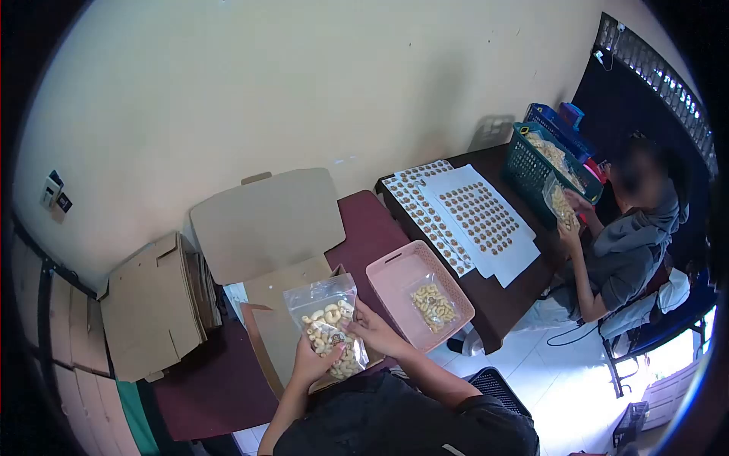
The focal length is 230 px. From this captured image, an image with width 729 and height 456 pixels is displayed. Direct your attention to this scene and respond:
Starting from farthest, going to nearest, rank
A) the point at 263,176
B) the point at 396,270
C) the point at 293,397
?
1. the point at 396,270
2. the point at 263,176
3. the point at 293,397

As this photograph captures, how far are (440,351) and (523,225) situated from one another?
0.944m

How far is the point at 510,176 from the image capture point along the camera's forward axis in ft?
3.391

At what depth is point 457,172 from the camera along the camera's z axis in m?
1.079

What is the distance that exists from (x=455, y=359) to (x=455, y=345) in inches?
4.64

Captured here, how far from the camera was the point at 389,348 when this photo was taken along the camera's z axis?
38.2 centimetres

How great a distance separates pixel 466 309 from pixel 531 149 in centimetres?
78.7

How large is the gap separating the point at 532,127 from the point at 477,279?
3.240 ft

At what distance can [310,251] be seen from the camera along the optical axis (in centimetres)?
75.4

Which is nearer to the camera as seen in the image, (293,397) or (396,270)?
(293,397)

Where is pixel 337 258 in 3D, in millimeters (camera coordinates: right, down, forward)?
(-106, 93, 793)

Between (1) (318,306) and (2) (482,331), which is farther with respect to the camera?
(2) (482,331)

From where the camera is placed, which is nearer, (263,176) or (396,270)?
(263,176)

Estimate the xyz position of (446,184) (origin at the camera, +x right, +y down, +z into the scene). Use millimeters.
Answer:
(357, -216, 1012)

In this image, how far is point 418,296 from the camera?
0.721m

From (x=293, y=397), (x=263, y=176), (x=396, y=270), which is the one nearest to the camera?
(x=293, y=397)

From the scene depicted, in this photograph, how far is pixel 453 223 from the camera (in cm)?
88.4

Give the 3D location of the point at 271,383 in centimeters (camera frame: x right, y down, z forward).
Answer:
(-25.3, 39.8, 47.6)

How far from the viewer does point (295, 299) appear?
39.0 cm

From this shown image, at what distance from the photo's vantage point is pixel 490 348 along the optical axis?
63.4cm

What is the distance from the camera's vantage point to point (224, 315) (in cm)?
63.9

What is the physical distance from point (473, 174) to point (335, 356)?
106.2 centimetres

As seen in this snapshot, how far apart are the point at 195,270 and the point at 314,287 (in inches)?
22.06
